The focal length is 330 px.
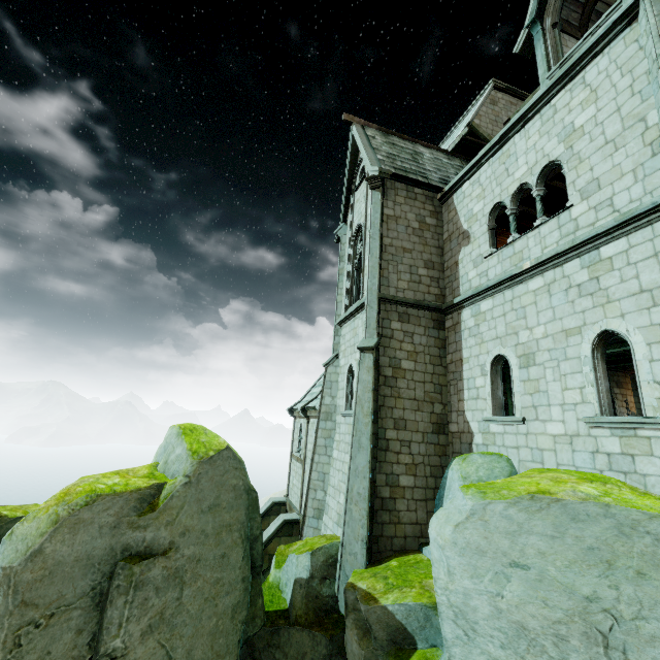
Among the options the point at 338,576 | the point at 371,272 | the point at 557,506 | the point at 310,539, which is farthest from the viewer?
the point at 371,272

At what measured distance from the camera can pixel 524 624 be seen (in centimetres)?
499

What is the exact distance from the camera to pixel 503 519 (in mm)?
5914

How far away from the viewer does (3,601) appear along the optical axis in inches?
184

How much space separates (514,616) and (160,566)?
584 cm

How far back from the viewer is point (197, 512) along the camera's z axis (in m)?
6.55

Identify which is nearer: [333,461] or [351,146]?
[333,461]

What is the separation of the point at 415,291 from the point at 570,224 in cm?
541

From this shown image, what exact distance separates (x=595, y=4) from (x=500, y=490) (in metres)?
15.9

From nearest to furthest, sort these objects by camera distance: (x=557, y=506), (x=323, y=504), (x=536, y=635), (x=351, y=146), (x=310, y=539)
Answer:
(x=536, y=635)
(x=557, y=506)
(x=310, y=539)
(x=323, y=504)
(x=351, y=146)

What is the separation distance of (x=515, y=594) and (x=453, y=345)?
822 centimetres

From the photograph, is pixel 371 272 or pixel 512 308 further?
pixel 371 272

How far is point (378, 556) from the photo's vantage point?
9.80m

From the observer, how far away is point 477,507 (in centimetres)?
618

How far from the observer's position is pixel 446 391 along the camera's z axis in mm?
12320

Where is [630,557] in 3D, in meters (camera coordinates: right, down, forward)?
(4.60, 3.48, 5.05)

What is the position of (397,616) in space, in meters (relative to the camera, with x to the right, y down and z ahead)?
(1.43, 6.04, 6.96)

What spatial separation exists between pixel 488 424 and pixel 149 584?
930 centimetres

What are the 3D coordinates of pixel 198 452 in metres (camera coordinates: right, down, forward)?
(-2.82, 2.62, 7.09)

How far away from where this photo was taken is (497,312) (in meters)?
10.5

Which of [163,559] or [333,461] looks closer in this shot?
[163,559]

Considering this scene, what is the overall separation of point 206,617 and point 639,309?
1044 centimetres

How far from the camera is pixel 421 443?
1147 cm
